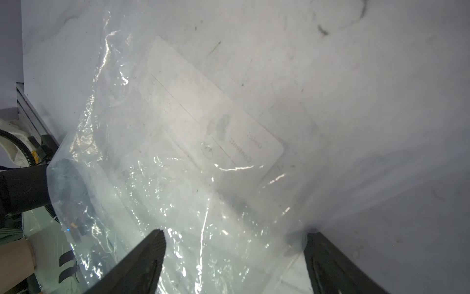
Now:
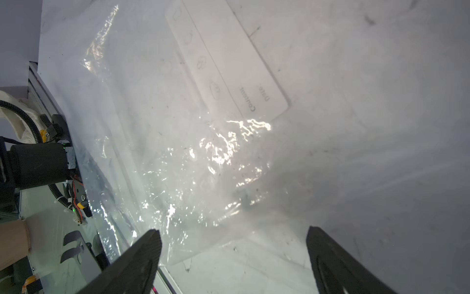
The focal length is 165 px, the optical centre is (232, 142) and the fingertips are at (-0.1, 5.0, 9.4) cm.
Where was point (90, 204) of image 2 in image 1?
[83, 223]
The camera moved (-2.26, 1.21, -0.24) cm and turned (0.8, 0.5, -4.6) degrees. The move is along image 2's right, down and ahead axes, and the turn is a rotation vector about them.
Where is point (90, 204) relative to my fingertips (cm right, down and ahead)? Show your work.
Same point in image 1: (83, 223)
Lens distortion: small
Without the rotation = (83, 223) rotated by (-0.8, -0.5, 4.6) degrees = (73, 214)
Shift in x = 73 - 90 = -17 px
Pixels from centre = 73 - 232 = -159 px
Depth = (focal length · move right - pixels from centre · move ahead) / shift = (165 · (-2.26) - (-159) · (-0.24)) / (-17) = (-372.9 - 38.16) / (-17) = -411.06 / (-17) = 24.2 cm
Right of the camera ≈ -20.8 cm
Down from the camera ≈ 8.6 cm
From the fingertips = (right, down, depth) - fingertips = (-20.8, 8.6, 24.2) - (-0.1, 5.0, 9.4) = (-20.7, 3.6, 14.8) cm
Is that point where the fingertips would close? no
